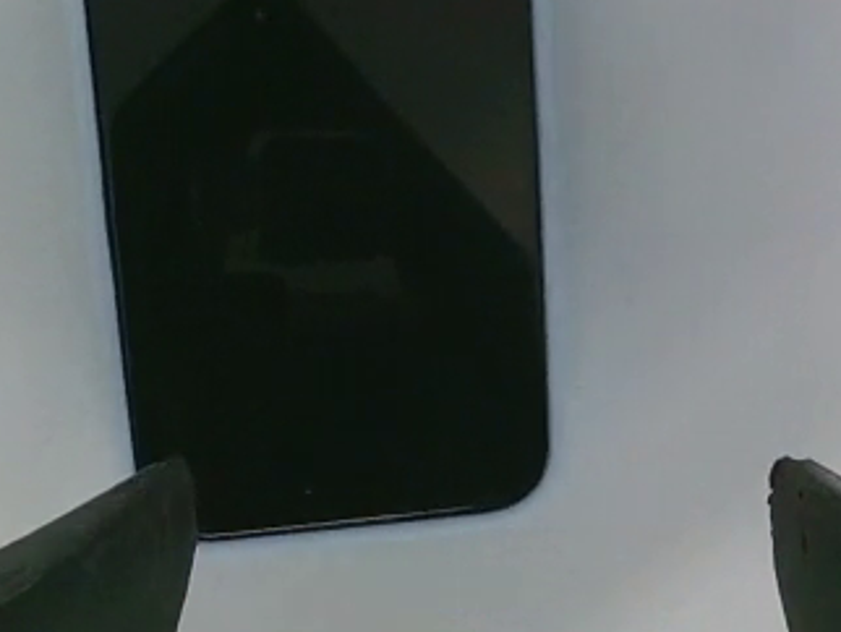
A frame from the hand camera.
Determine if the end effector, advanced 10 centimetres along its pointing direction, would still be short of the glossy black phone at (312, 124).

no

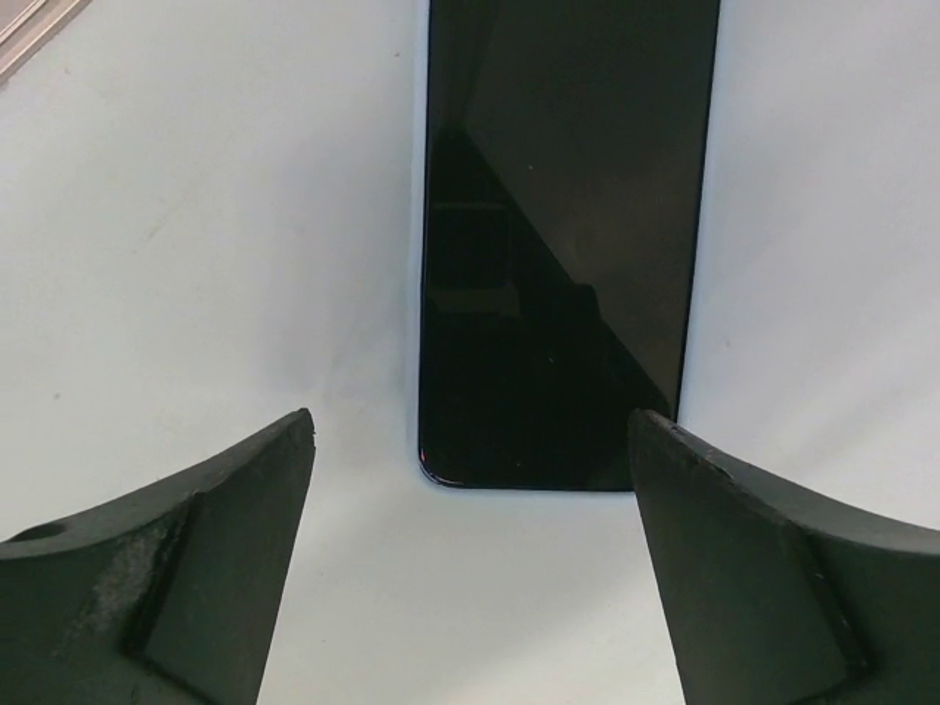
Determine if the end effector, advanced 2 centimetres along its pointing direction, would still be short of the phone at (566, 250).

yes

